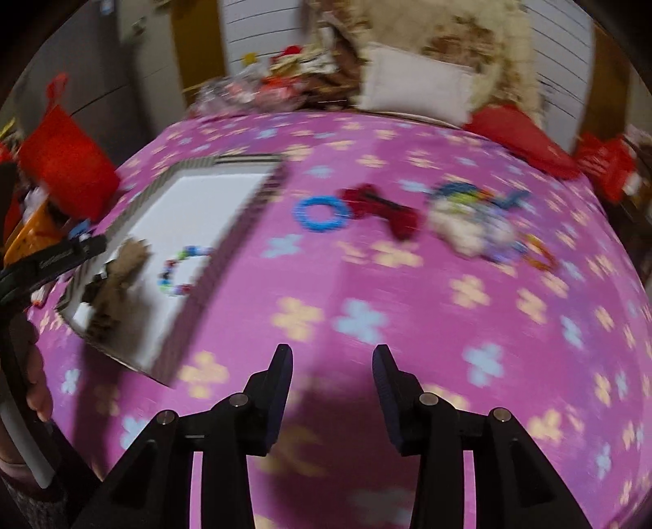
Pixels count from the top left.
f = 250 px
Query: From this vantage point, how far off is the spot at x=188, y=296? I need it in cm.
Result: 18.5 cm
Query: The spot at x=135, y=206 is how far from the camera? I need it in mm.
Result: 298 mm
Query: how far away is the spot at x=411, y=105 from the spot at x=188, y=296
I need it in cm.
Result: 90.7 cm
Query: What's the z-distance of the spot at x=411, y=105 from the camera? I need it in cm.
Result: 67.0 cm
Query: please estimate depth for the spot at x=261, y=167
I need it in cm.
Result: 34.9 cm
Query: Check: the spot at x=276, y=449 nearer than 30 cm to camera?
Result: Yes
